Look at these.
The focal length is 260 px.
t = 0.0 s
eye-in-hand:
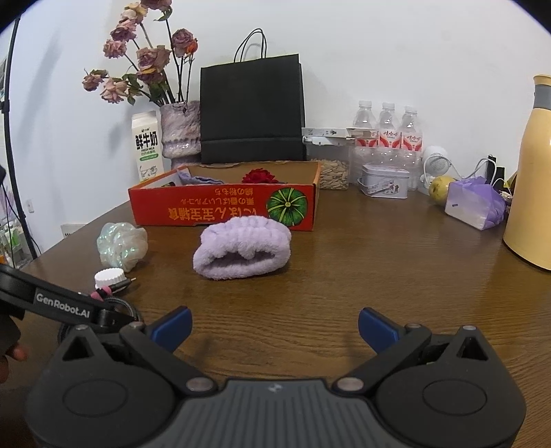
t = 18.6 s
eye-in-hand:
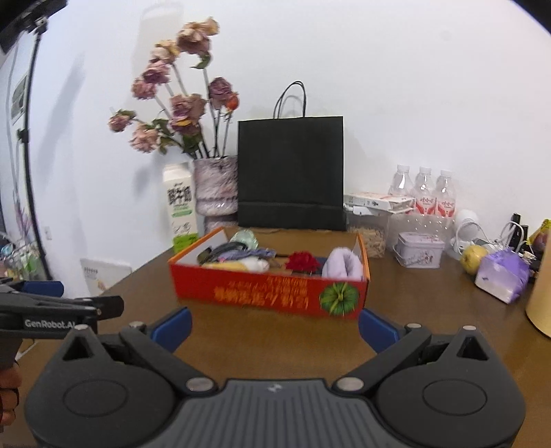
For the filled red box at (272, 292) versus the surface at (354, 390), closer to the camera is the surface at (354, 390).
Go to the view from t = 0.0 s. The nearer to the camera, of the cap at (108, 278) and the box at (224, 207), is the cap.
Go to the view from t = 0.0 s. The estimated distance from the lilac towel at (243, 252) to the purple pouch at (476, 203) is 430 mm.
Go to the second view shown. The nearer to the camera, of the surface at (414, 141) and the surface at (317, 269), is the surface at (317, 269).
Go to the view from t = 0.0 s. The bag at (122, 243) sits 260 mm from the camera.
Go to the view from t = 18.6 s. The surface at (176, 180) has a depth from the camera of 581 mm.
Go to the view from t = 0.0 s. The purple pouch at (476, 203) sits 367 mm from the camera.
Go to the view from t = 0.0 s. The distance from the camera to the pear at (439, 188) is 459 mm.
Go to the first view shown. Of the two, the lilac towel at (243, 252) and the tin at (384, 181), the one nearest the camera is the lilac towel.
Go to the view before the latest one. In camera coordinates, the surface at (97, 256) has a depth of 326 mm.
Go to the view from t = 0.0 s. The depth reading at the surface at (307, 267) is 287 mm.
